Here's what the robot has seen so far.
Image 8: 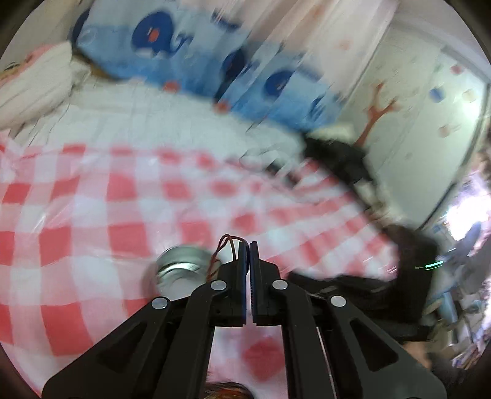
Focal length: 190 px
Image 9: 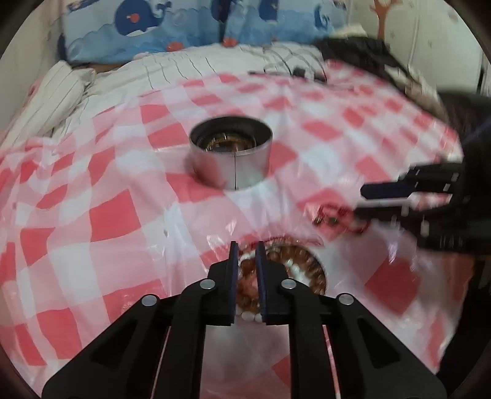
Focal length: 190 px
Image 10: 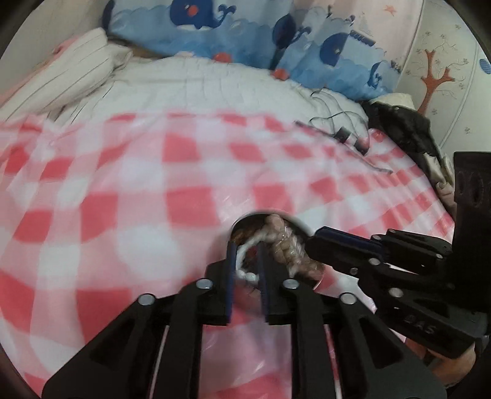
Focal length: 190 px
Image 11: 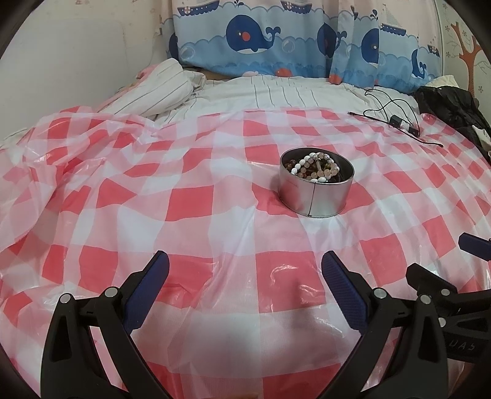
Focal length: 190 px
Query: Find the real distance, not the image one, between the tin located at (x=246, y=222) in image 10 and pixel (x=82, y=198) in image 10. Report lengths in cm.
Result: Pixel (x=82, y=198) in image 10 lies at a distance from the tin located at (x=246, y=222) in image 10 of about 19.2 cm.
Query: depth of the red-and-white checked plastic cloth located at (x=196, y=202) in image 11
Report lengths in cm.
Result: Looking through the camera, the red-and-white checked plastic cloth located at (x=196, y=202) in image 11 is about 21.6 cm away.
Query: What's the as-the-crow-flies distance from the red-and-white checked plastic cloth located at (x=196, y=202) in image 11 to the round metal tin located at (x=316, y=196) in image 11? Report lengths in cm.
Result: The red-and-white checked plastic cloth located at (x=196, y=202) in image 11 and the round metal tin located at (x=316, y=196) in image 11 are 13.6 cm apart.
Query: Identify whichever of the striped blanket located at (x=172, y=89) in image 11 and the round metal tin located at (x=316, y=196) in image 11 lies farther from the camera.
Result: Of the two, the striped blanket located at (x=172, y=89) in image 11 and the round metal tin located at (x=316, y=196) in image 11, the farther is the striped blanket.
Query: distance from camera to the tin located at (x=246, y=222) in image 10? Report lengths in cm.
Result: The range from the camera to the tin located at (x=246, y=222) in image 10 is 18.1 cm.
